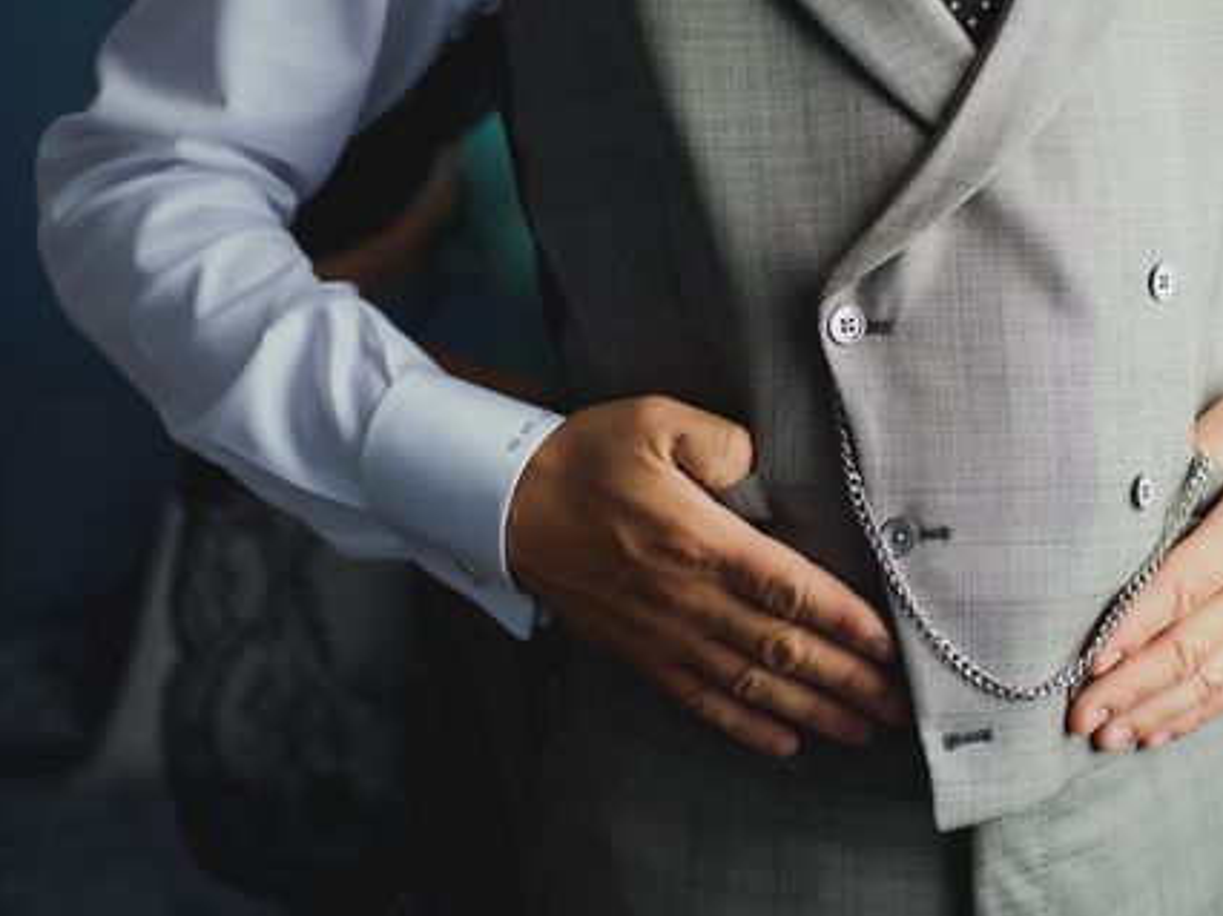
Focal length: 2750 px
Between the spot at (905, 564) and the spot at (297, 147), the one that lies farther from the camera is the spot at (297, 147).
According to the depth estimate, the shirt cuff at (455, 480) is 1078 mm from the camera.
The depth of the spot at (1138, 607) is 1031 mm.
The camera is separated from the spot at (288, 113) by 1149 mm.
